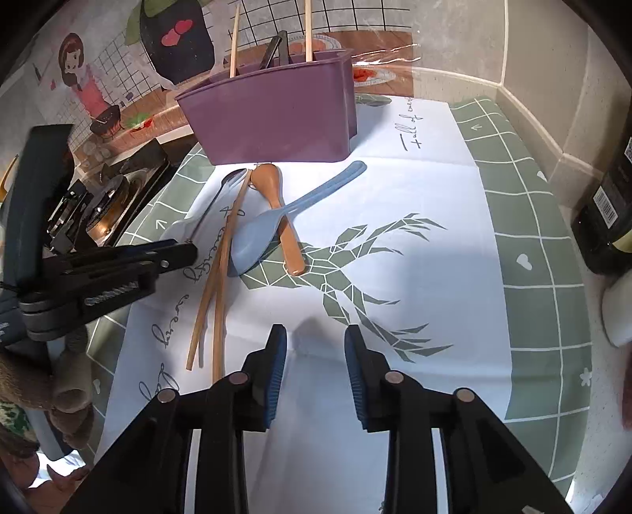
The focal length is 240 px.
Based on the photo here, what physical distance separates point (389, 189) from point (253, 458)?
225mm

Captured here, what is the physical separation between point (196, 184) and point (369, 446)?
305 millimetres

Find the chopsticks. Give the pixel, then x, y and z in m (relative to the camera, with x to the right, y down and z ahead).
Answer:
(219, 273), at (-0.071, 0.004, 0.171)

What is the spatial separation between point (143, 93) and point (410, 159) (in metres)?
0.581

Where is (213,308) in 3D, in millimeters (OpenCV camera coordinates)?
(-74, 29, 164)

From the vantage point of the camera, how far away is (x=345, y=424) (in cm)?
11.3

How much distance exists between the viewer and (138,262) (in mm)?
113

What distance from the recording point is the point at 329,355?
0.135 m

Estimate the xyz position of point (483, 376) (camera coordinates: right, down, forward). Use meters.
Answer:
(0.098, 0.063, 0.106)

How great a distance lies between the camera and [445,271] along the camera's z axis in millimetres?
149

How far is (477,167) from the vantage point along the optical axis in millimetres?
190

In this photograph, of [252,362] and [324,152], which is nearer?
[252,362]

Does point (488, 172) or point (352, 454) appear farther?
point (488, 172)

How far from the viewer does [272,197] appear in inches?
8.28

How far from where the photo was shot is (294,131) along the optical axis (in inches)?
8.02

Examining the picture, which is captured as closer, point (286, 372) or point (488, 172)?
point (286, 372)

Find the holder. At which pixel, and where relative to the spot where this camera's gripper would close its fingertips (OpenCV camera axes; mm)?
(273, 119), offset (-41, -177, 67)

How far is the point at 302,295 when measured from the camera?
0.529ft

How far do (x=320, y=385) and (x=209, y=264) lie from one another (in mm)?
132
